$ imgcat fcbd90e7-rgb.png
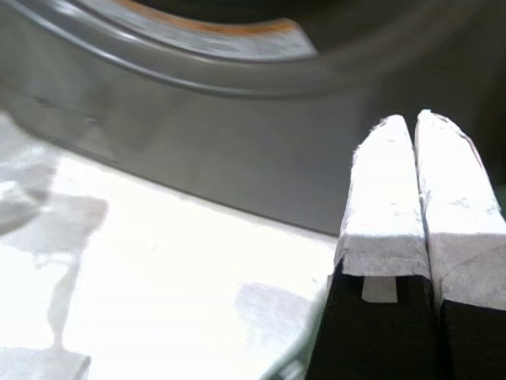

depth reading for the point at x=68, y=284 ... 0.78 m
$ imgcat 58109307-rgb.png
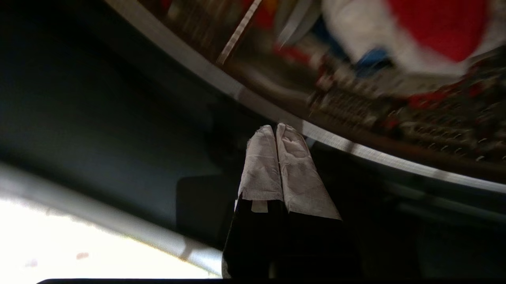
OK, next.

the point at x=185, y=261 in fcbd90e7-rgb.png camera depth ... 0.78 m
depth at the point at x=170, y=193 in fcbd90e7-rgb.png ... 0.82 m
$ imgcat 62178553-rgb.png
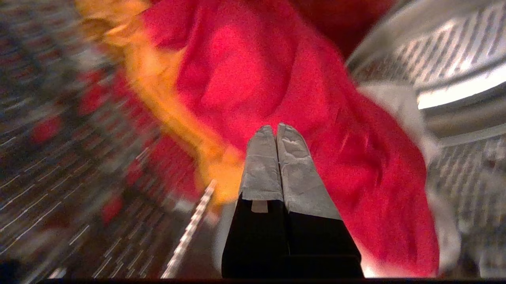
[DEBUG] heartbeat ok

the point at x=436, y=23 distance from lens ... 0.27 m
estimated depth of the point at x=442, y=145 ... 0.27 m
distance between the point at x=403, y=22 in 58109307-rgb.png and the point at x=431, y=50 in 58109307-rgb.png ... 0.04 m
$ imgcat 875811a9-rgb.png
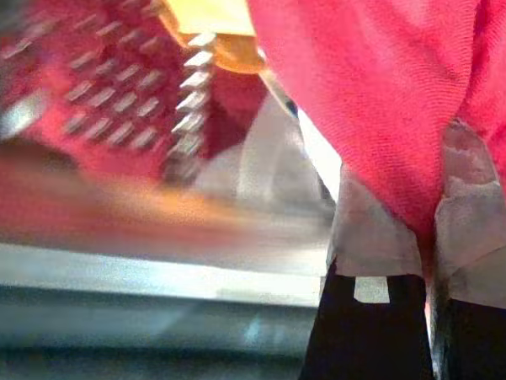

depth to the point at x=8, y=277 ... 0.21 m
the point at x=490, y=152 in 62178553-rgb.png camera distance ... 0.24 m
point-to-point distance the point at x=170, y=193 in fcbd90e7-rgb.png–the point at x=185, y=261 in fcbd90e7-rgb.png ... 0.10 m
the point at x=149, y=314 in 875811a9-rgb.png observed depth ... 0.22 m
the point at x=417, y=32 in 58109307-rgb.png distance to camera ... 0.24 m
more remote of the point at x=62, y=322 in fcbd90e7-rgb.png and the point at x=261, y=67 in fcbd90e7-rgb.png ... the point at x=62, y=322 in fcbd90e7-rgb.png
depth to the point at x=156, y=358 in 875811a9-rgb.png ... 0.22 m
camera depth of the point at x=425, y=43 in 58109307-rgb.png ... 0.24 m
